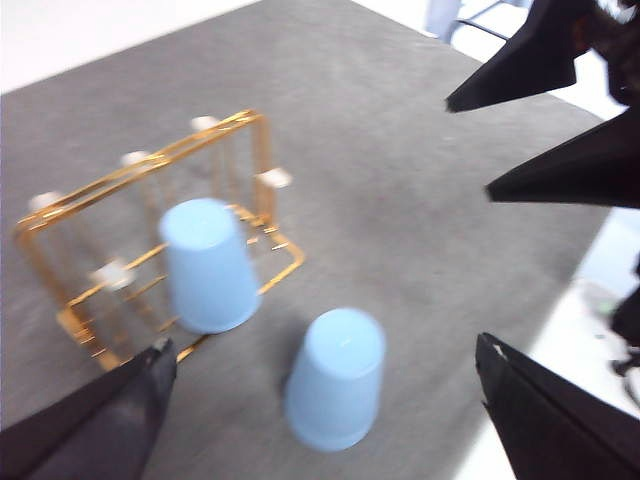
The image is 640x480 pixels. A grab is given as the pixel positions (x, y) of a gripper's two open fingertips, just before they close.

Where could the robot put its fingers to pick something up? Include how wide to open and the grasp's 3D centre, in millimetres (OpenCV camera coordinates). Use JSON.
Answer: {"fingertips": [[157, 174], [174, 192]], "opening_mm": 28, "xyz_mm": [-141, -49, 396]}

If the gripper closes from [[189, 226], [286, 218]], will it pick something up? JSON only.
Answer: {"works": false, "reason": "finger_hits_object"}

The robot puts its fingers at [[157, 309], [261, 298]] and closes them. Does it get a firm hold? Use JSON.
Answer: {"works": false, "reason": "misses"}

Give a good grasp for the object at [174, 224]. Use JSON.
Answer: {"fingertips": [[150, 264], [256, 247]]}

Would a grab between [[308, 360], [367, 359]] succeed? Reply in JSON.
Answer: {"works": false, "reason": "too_narrow"}

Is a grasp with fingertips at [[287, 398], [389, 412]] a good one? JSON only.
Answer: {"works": false, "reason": "slips"}

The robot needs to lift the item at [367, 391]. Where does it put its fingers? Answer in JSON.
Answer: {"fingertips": [[286, 354], [390, 387]]}

